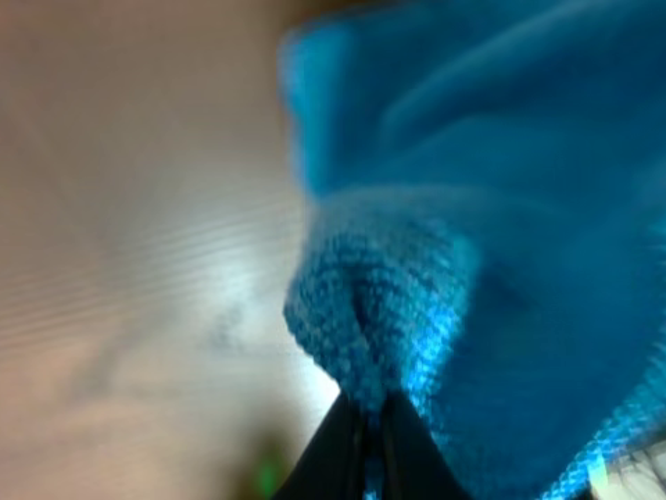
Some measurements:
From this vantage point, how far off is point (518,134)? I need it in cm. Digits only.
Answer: 27.1
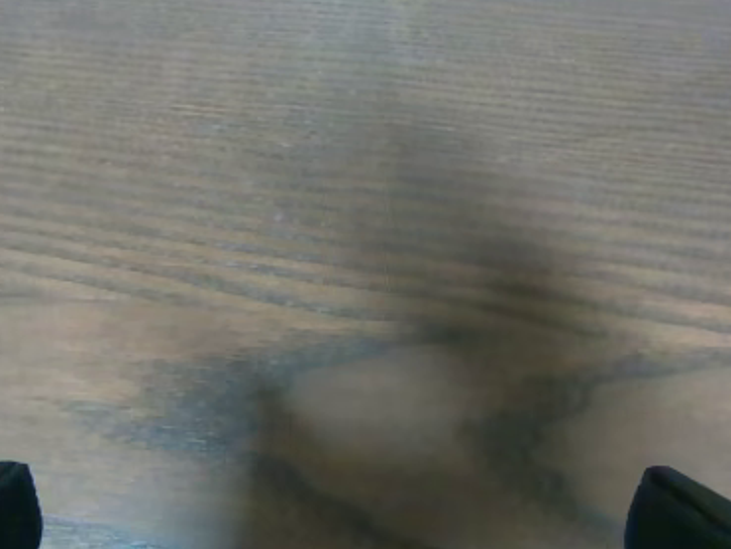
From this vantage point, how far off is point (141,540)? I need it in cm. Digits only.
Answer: 17.6
